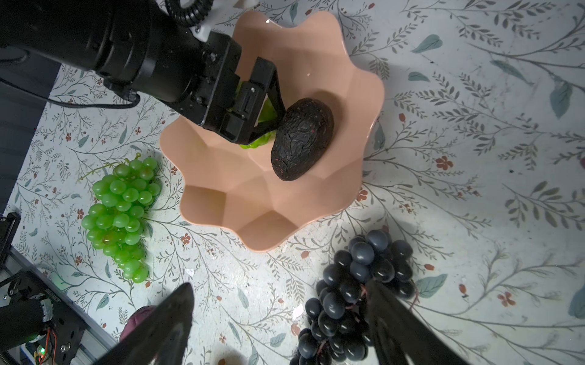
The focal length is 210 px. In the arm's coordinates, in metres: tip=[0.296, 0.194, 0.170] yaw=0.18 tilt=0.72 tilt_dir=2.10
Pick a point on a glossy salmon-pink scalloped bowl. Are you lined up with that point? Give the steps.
Glossy salmon-pink scalloped bowl: pixel (253, 206)
Where the gripper would land if it went straight down: (322, 253)
Error right in the image ≈ -0.080 m
Error up in the image ≈ 0.051 m
Image right, in the arm's axes = (cos(yaw), sin(yaw)) = (cos(0.18), sin(0.18)) = (0.984, 0.179)
Image up, in the arm's axes = (-sin(yaw), cos(yaw)) = (-0.179, 0.984)
Move = error right * image right + error up * image up = -0.080 * (0.984, 0.179) + 0.051 * (-0.179, 0.984) = (-0.088, 0.036) m
New position = tip + move = (0.296, 0.194) + (-0.088, 0.036) = (0.208, 0.230) m
Distance to move = sqrt((-0.088)^2 + 0.036^2) = 0.095 m
Lined up (within 0.02 m)? 0.095 >= 0.02, so no
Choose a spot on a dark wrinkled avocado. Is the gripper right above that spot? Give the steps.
Dark wrinkled avocado: pixel (302, 138)
Where the gripper would land if it went straight down: (322, 253)
Error right in the image ≈ -0.011 m
Error up in the image ≈ 0.112 m
Image right, in the arm's axes = (cos(yaw), sin(yaw)) = (cos(0.18), sin(0.18)) = (0.984, 0.179)
Image up, in the arm's axes = (-sin(yaw), cos(yaw)) = (-0.179, 0.984)
Move = error right * image right + error up * image up = -0.011 * (0.984, 0.179) + 0.112 * (-0.179, 0.984) = (-0.031, 0.108) m
New position = tip + move = (0.296, 0.194) + (-0.031, 0.108) = (0.265, 0.302) m
Distance to move = sqrt((-0.031)^2 + 0.108^2) = 0.112 m
Lined up (within 0.02 m)? 0.112 >= 0.02, so no
